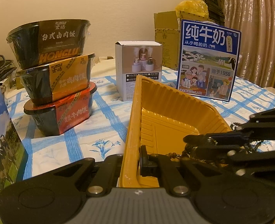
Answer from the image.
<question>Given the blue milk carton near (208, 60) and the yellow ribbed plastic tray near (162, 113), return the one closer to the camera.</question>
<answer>The yellow ribbed plastic tray is nearer.</answer>
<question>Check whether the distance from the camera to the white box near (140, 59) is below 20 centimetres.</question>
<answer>No</answer>
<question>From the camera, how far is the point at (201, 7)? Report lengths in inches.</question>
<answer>Somewhere near 42.1 inches.</answer>
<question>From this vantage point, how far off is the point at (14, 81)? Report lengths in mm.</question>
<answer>Its depth is about 616 millimetres.</answer>
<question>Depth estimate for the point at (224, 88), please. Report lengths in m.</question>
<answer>I'd say 0.480 metres.</answer>
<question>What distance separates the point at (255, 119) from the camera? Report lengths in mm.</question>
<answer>About 133 millimetres from the camera.</answer>
